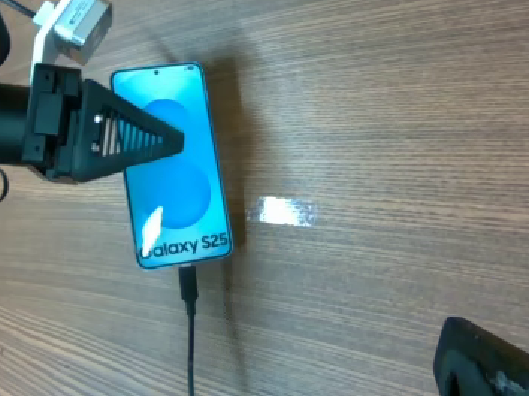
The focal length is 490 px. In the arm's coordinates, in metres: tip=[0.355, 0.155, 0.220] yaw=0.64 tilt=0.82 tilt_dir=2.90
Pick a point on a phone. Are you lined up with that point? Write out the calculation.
Phone: at (172, 186)
Going straight down, the gripper lands at: (426, 277)
Error right in the image: about -0.153 m
Error up in the image: about 0.059 m
Image right, in the arm's axes = (cos(yaw), sin(yaw)) = (cos(0.64), sin(0.64)) = (0.802, 0.597)
Image up, in the arm's axes = (-sin(yaw), cos(yaw)) = (-0.597, 0.802)
Move = error right * image right + error up * image up = -0.153 * (0.802, 0.597) + 0.059 * (-0.597, 0.802) = (-0.158, -0.044) m
New position = tip + move = (0.355, 0.155) + (-0.158, -0.044) = (0.197, 0.111) m
Distance to move = sqrt((-0.158)^2 + (-0.044)^2) = 0.164 m
Lined up (within 0.02 m)? 0.164 >= 0.02, so no
